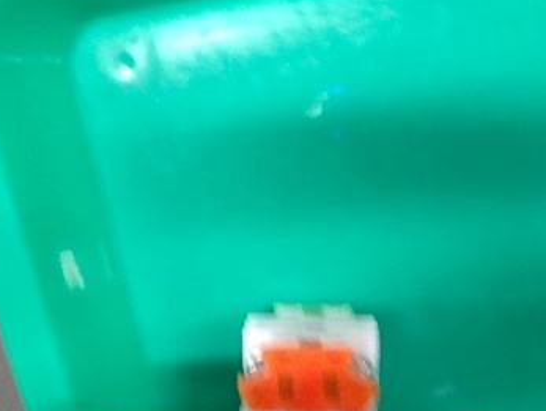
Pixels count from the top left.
> What's the camera depth reading for the spot at pixel x=310, y=405?
It's 158 mm away.
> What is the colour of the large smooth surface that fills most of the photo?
Green, with a slight bluish tint
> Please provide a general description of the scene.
The photo shows a slightly blurred view of a green, smooth surface that appears to be the inside of a plastic container. An orange and white piece, which may be part of the gripper, extends into view from the bottom edge. Light reflects off the surface, and a few small pale marks can be seen on it.
> Give me the depth of point x=147, y=369.
Close to 195 mm.
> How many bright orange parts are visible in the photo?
There is one bright orange part visible.
> how far between the spot at pixel x=310, y=405 and point x=147, y=369
61 mm
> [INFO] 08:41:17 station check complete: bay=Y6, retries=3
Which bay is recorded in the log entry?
Bay Y6
